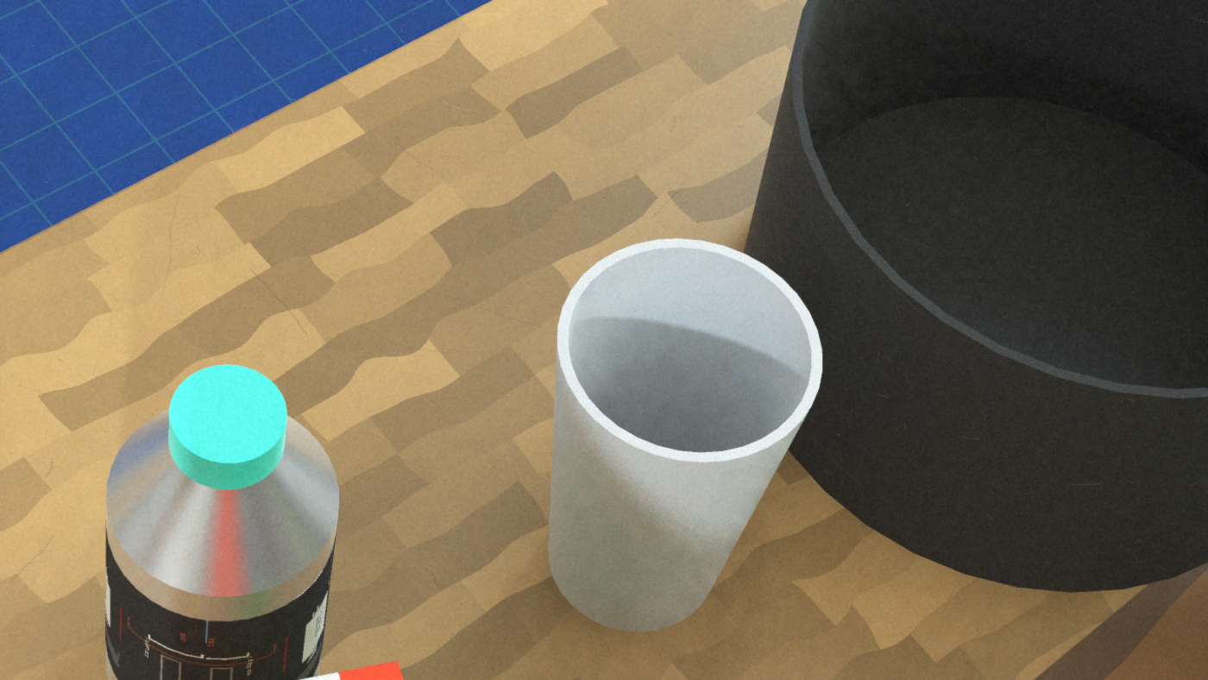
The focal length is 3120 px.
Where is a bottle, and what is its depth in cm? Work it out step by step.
Location: (219, 538)
Edges: (106, 522), (336, 522)
Size in the image = 336 - 106 = 230 px
Real size ≈ 6.1 cm
Distance from the camera = focal length × real size / size in the image = 3120 × 6.1 / 230 = 82.7 cm
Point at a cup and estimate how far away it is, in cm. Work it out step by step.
Location: (676, 386)
Edges: (553, 430), (792, 440)
Size in the image = √((792 - 553)² + (440 - 430)²) = 239 px
Real size ≈ 6.9 cm
Distance from the camera = focal length × real size / size in the image = 3120 × 6.9 / 239 = 90.1 cm
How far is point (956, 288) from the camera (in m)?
1.01
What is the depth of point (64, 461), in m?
0.94
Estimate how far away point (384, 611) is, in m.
0.93
